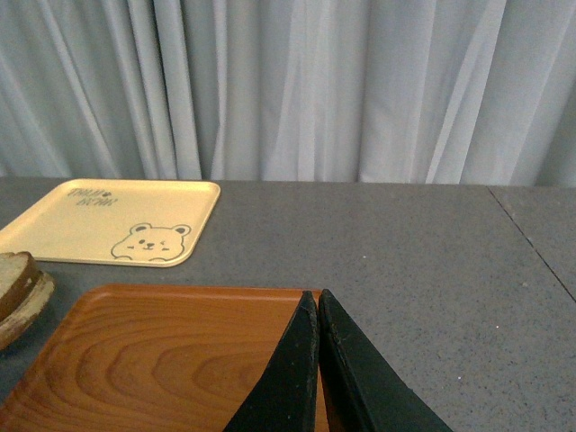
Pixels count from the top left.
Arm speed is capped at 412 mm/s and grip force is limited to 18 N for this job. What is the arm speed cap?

The arm speed is capped at 412 mm/s.

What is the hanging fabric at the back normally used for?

Blocking light and giving privacy.

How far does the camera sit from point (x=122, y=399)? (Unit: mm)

~332 mm.

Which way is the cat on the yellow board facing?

It's a bear, facing forward.

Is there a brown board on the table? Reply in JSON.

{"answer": "yes"}

